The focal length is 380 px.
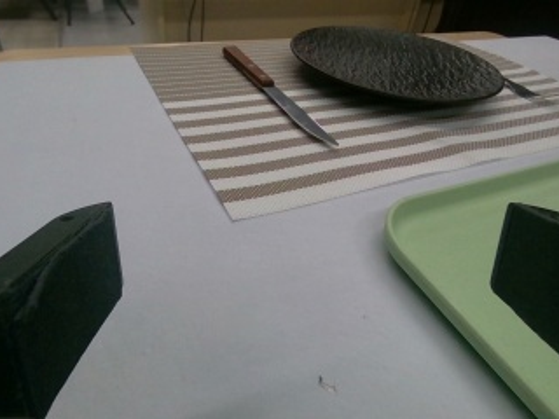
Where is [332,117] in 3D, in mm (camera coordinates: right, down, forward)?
(43, -76, 314)

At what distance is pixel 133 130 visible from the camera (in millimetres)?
265

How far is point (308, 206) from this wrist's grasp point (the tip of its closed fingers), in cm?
10.9

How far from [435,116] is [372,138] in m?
0.085

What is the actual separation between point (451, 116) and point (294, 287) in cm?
25.4

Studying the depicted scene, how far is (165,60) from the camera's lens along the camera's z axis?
1.224 ft

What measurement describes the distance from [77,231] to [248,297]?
4.10 inches

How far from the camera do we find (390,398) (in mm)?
140

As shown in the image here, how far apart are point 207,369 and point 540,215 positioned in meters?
0.116

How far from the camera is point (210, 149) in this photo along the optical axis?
25.5 centimetres

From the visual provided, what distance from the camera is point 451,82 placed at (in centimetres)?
37.8

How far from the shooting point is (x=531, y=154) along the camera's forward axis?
30.5 centimetres

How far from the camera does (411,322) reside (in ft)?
0.546

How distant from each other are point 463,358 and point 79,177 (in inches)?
8.52

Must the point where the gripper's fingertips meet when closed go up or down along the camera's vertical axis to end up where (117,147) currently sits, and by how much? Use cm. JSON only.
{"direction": "up", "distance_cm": 4.3}

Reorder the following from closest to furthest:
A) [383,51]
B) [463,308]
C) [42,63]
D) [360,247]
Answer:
[463,308] → [360,247] → [42,63] → [383,51]

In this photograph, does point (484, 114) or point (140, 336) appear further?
point (484, 114)

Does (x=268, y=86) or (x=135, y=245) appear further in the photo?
(x=268, y=86)

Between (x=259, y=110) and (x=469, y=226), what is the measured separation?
0.177m

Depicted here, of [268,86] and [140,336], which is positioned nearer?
[140,336]

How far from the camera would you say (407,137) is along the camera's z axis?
0.991 ft

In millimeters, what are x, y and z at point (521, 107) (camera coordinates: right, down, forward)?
(239, -101, 381)

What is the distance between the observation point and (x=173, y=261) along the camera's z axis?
6.98 inches

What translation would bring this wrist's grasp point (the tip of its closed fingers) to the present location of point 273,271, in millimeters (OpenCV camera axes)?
(-9, 27, 68)

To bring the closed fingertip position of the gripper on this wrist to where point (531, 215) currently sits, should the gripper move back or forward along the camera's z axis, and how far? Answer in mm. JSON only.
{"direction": "back", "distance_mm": 27}

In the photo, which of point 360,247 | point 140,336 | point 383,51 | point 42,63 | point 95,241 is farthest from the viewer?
point 383,51

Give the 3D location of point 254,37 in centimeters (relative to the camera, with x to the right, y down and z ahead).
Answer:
(-10.8, -72.3, 158.4)
